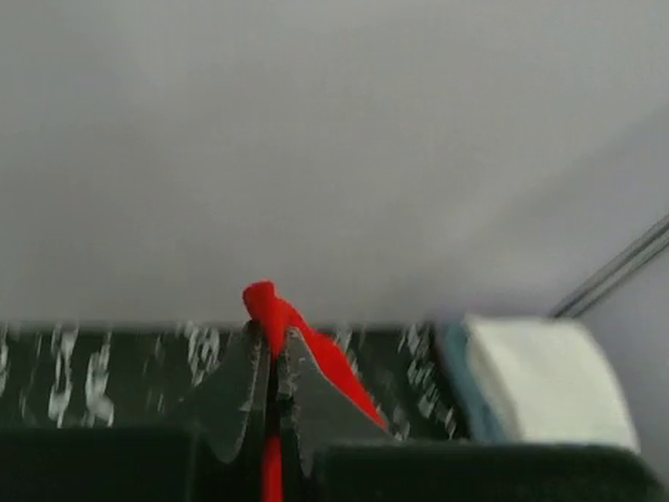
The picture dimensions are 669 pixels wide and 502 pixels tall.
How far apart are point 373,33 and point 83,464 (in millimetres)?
471

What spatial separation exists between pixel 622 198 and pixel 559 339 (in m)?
0.233

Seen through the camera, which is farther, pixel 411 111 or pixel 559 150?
pixel 559 150

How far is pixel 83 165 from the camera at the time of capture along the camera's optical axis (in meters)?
0.471

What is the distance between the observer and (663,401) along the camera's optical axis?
0.907 m

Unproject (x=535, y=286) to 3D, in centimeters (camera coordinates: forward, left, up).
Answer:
(94.6, -31.9, -5.7)

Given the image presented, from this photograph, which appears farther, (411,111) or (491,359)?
(491,359)

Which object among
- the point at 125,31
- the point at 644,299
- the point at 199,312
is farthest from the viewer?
the point at 644,299

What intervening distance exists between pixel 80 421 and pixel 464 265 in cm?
53.3

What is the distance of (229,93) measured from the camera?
1.525ft

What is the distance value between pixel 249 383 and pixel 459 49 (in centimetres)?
47.2

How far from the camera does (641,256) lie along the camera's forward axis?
92.7 cm

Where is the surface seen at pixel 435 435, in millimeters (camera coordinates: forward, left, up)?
(792, -137, -252)

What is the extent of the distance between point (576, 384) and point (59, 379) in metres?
0.694

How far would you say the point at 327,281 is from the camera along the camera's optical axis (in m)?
0.739

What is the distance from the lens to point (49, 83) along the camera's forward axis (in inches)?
15.89

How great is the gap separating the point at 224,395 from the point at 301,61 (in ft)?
1.343

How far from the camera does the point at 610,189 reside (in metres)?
0.773

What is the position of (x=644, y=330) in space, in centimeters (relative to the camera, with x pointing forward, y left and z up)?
(93.5, -48.3, -12.5)

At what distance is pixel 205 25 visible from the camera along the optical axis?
411mm

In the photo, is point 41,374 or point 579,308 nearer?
point 41,374

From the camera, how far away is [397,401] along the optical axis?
0.800m

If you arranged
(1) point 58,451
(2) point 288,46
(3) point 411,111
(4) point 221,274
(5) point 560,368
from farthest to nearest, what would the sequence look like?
(5) point 560,368 > (4) point 221,274 > (3) point 411,111 > (2) point 288,46 > (1) point 58,451
